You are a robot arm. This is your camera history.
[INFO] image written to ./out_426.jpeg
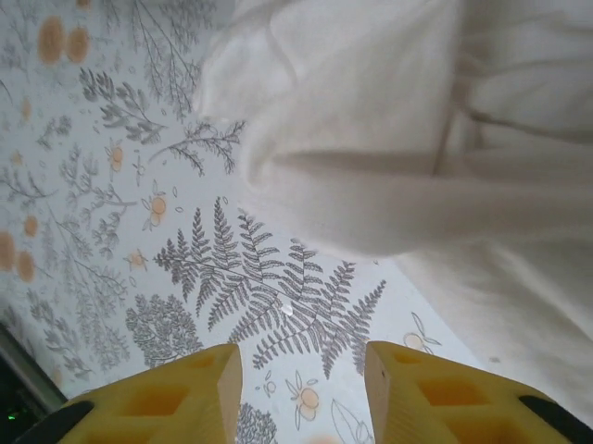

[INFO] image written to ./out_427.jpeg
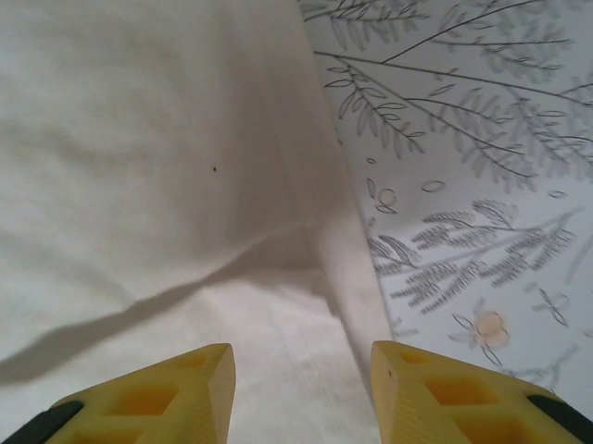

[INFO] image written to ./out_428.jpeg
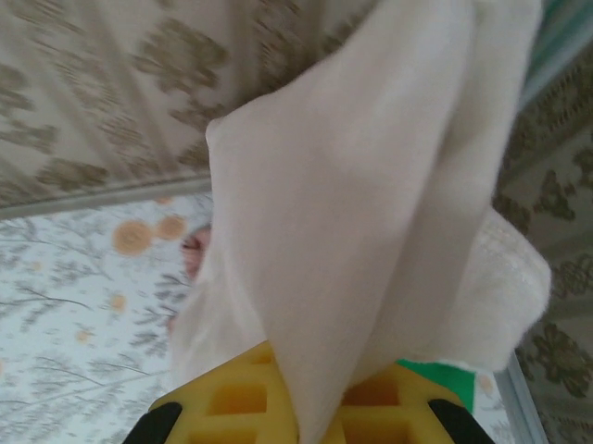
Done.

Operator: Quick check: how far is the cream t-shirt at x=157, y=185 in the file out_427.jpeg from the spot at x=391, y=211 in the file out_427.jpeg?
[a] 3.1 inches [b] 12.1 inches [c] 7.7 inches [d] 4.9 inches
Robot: [a]
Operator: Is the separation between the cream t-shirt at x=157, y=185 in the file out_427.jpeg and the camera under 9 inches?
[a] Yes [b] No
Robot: [a]
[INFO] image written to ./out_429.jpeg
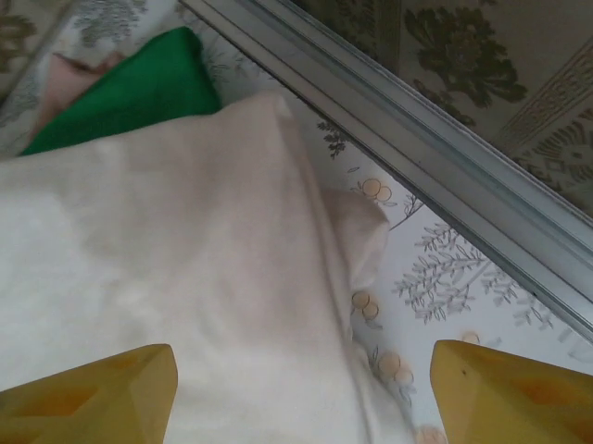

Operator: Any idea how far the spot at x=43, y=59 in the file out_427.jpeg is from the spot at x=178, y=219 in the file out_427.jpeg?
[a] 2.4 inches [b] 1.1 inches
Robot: [a]
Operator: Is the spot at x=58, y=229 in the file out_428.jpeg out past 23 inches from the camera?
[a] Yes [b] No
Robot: [b]
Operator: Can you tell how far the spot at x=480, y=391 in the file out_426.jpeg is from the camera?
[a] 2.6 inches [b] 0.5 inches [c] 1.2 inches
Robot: [a]
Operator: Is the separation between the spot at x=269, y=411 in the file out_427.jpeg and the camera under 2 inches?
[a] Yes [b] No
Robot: [b]
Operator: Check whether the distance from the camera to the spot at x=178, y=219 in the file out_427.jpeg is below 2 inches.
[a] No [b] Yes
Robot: [a]
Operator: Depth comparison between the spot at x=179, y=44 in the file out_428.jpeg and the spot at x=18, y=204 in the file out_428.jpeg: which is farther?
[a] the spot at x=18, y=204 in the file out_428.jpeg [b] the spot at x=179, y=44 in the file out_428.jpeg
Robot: [a]
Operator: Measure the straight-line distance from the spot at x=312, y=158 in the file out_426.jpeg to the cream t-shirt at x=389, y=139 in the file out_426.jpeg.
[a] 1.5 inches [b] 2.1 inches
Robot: [a]
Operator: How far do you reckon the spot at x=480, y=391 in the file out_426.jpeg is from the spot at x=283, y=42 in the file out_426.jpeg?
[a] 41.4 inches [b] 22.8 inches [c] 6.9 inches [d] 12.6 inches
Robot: [c]
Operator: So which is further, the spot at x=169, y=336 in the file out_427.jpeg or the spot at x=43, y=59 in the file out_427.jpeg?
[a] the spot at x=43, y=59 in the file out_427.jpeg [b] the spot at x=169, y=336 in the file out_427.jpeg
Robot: [b]
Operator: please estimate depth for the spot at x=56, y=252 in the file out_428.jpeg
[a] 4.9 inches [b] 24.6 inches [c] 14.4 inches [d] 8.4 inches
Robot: [c]
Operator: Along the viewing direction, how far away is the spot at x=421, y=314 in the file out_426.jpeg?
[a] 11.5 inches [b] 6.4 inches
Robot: [b]
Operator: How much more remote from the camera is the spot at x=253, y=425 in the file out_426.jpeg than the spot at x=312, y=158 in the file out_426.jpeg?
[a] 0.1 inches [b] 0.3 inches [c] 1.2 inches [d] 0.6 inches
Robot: [c]
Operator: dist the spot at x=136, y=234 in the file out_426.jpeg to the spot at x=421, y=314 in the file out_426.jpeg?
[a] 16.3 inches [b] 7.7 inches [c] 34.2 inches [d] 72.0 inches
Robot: [b]
